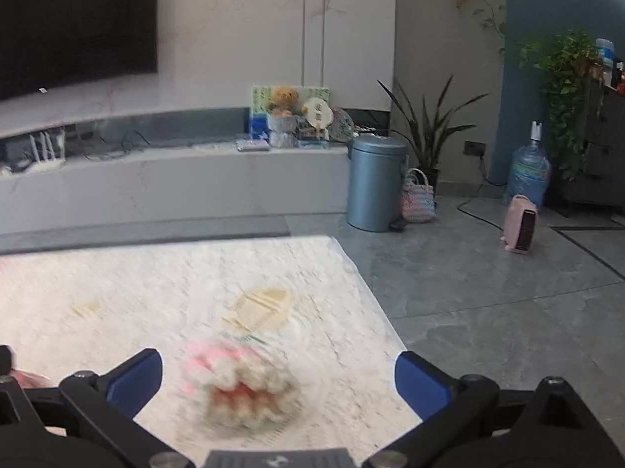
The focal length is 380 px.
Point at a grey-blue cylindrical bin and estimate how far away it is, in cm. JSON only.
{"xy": [375, 168], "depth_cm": 139.7}
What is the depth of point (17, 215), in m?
1.435
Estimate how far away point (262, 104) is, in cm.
160.1
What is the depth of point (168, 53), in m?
1.441
